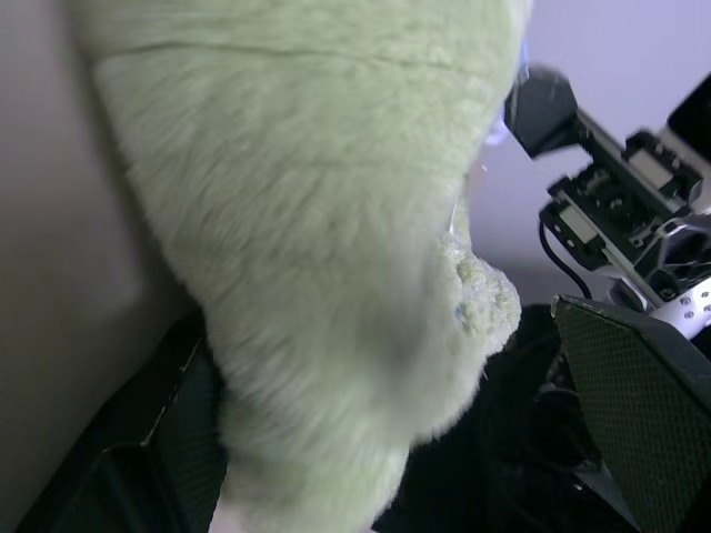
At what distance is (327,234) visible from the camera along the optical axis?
0.064 meters

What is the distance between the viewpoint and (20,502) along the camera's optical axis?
0.061 meters

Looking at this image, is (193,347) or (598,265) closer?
(193,347)

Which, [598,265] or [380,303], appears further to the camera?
[598,265]

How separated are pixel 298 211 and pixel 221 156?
13 millimetres

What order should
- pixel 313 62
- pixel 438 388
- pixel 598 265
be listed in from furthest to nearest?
pixel 598 265 → pixel 438 388 → pixel 313 62

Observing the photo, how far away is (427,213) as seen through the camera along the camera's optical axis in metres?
0.071

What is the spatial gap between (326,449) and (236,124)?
5.4cm

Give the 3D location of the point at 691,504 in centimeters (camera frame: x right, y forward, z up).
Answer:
(4.9, 6.3, -3.5)

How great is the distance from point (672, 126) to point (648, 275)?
0.222 feet

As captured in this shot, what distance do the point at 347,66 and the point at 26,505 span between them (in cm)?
7.7

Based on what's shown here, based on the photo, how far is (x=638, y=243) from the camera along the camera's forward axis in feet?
0.595

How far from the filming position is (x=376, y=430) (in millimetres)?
78

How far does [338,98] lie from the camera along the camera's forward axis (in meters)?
0.062

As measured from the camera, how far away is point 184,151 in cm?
6.1

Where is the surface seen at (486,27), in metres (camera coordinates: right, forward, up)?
(0.022, 0.073, 0.041)

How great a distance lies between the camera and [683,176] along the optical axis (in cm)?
18.1

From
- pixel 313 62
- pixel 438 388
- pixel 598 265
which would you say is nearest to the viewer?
pixel 313 62

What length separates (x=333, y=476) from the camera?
8.0cm

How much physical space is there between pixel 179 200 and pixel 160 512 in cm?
4.6

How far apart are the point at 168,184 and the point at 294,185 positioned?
0.019m

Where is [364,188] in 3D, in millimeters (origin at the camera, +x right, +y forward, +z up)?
(1, 65, 12)

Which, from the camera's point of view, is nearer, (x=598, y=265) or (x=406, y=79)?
(x=406, y=79)
